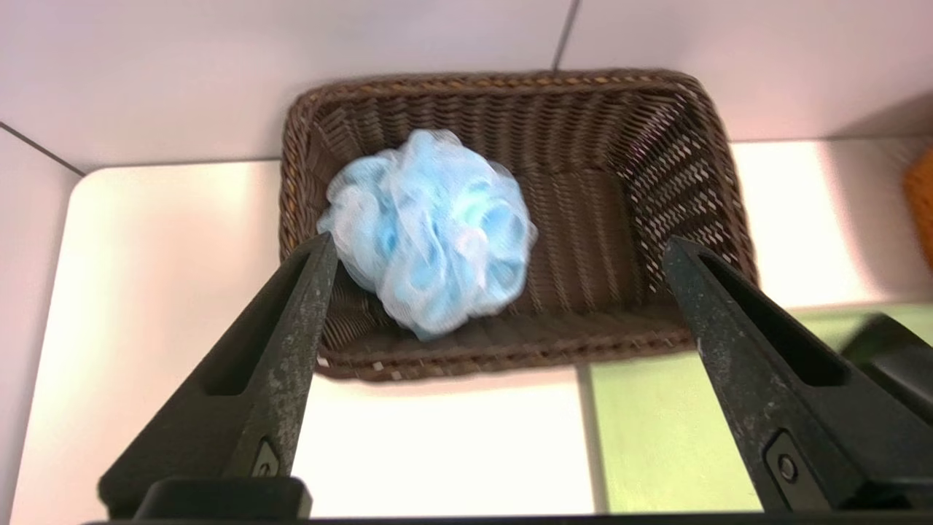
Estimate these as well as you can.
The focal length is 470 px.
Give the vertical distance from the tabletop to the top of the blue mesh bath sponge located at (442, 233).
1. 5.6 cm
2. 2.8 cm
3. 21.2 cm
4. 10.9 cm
4.
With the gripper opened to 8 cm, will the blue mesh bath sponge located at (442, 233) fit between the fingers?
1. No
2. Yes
1.
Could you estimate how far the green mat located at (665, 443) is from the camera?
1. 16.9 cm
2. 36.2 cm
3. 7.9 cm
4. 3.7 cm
2.
